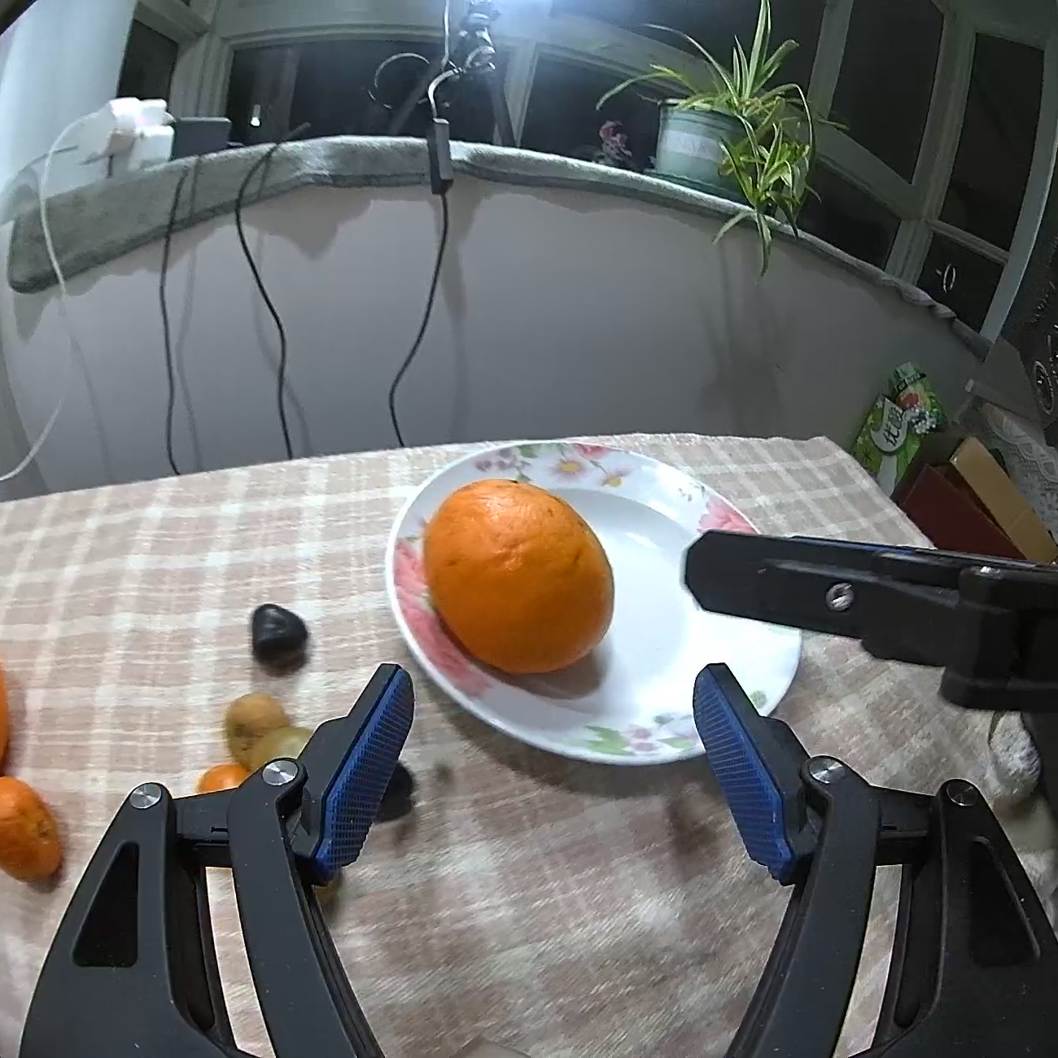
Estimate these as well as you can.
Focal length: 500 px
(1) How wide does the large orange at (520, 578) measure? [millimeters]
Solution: Close to 57 mm.
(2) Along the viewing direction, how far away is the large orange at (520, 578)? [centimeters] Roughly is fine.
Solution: About 15 cm from the camera.
